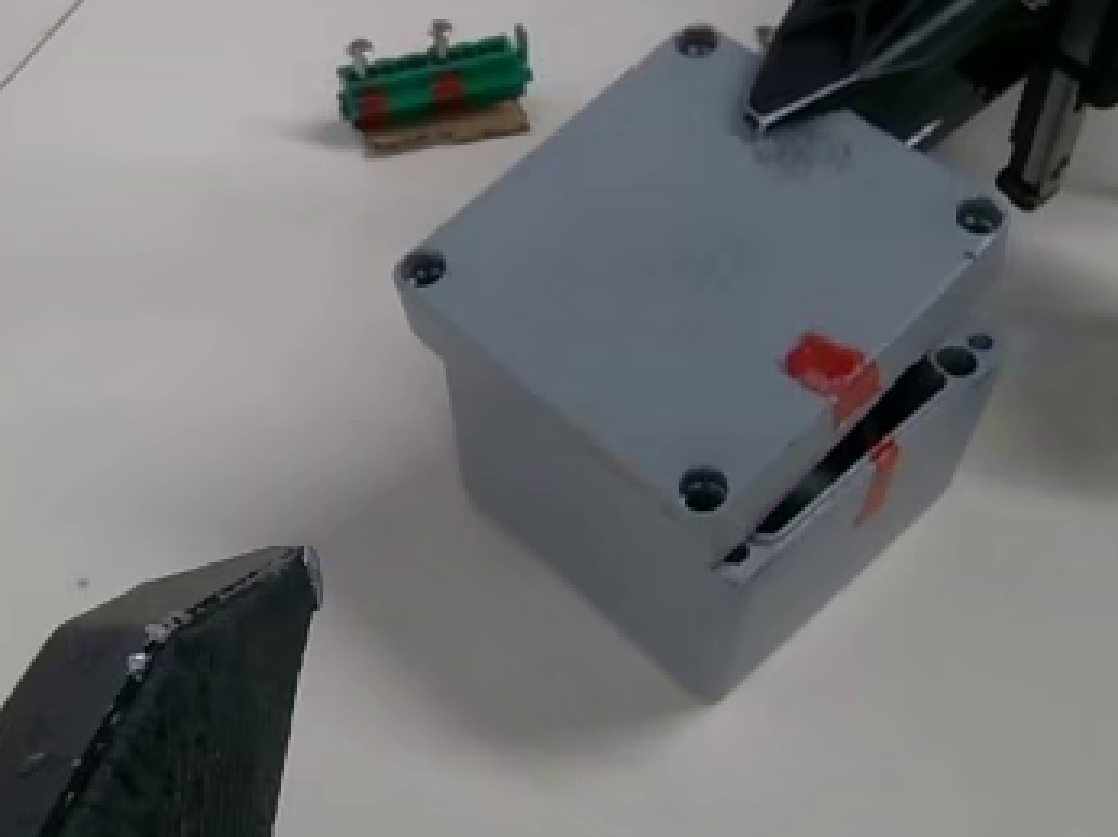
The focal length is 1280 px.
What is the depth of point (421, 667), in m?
0.231
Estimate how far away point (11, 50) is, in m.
0.341
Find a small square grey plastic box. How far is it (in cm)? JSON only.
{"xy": [702, 324], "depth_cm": 20.0}
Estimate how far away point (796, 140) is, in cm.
21.8
